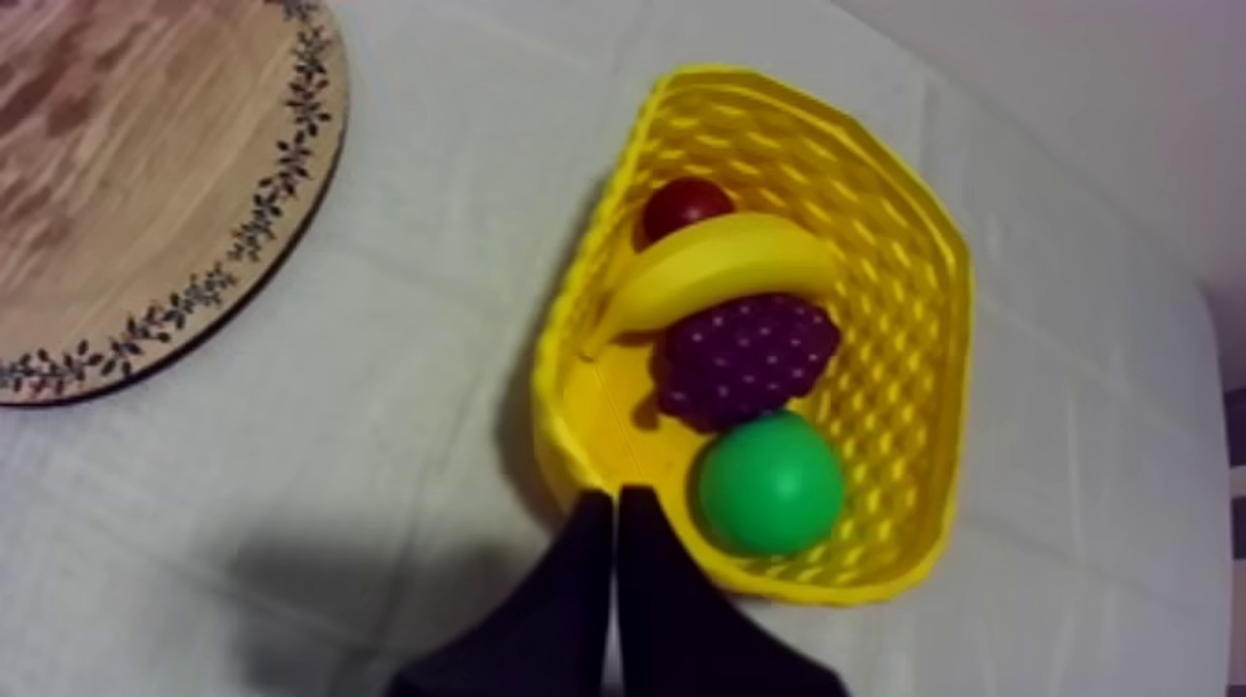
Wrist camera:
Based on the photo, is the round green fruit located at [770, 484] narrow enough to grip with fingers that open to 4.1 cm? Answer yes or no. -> No
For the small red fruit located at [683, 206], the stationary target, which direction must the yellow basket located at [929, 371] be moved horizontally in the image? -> Left
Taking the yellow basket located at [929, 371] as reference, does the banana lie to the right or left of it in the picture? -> Left
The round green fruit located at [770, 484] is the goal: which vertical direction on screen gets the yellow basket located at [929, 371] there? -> Down
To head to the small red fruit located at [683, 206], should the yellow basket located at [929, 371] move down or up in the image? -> Up
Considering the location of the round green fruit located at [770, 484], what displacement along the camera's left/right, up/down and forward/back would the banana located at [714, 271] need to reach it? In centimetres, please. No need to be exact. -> 2 cm right / 9 cm down / 1 cm back
